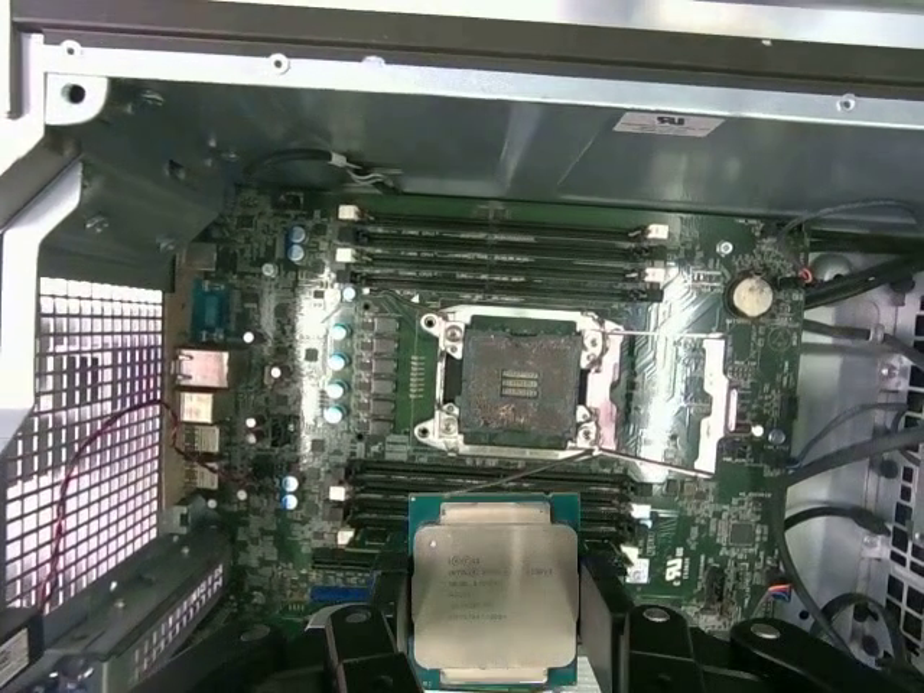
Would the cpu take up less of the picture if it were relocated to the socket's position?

Yes.

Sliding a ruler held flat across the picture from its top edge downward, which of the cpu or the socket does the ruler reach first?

The socket.

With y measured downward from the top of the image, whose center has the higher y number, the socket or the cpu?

The cpu.

